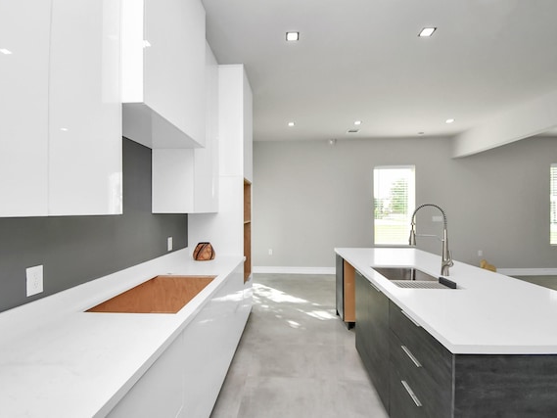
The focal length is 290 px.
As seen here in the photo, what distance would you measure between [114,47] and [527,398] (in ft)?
6.64

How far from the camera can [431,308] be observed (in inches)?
52.8

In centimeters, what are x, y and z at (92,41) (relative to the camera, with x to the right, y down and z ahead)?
(-67, -60, 105)

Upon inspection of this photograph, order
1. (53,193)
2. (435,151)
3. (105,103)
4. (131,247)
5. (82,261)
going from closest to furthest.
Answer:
1. (53,193)
2. (105,103)
3. (82,261)
4. (131,247)
5. (435,151)

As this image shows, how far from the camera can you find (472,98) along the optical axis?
12.9 feet

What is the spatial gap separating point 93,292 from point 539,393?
1975mm

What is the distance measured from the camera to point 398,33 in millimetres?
2446

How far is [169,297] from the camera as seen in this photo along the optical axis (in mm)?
2090

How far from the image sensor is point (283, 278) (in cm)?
560

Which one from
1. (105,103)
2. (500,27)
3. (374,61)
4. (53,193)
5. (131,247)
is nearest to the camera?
(53,193)

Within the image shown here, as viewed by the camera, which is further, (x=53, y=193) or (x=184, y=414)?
(x=184, y=414)

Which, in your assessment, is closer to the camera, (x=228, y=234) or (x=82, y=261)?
(x=82, y=261)

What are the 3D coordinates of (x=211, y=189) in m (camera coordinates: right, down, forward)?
(-0.62, -0.18, 2.72)

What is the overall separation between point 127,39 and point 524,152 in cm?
735

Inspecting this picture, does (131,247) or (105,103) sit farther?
(131,247)

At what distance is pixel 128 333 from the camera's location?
42.3 inches

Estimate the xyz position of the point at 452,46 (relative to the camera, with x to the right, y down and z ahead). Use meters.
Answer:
(1.57, -1.46, 2.66)

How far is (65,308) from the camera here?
4.32 feet

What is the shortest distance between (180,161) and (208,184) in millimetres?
429

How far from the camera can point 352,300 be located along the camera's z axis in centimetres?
316

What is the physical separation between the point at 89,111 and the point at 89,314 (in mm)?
888

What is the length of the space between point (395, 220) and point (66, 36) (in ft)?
20.2

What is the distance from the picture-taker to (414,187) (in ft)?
20.0
